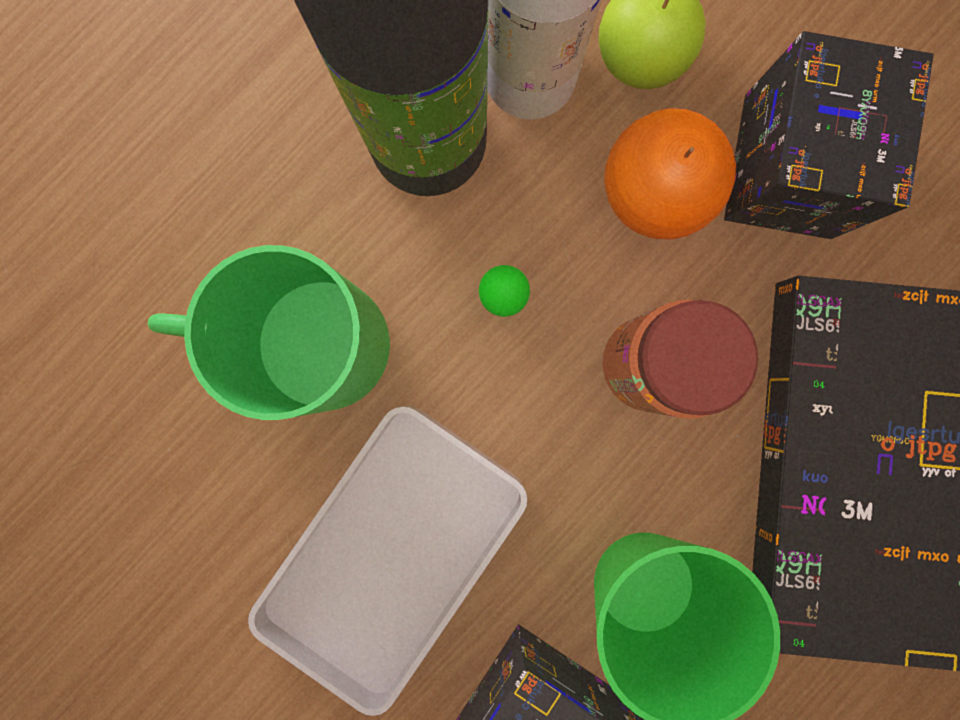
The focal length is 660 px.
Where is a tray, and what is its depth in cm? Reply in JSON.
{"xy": [388, 559], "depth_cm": 41.6}
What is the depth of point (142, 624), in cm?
41.8
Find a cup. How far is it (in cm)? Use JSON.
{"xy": [683, 629], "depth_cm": 40.1}
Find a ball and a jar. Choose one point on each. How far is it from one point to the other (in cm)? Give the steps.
Ball: pixel (504, 290), depth ≈ 39.2 cm
Jar: pixel (682, 359), depth ≈ 31.9 cm
Offset in the image plane ≈ 9.2 cm
Depth offset = 39.2 − 31.9 = 7.3 cm
Distance = √(offset in the image plane² + depth offset²) = √(9.2² + 7.3²) = 11.7 cm
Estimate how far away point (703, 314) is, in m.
0.319
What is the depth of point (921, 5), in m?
0.429
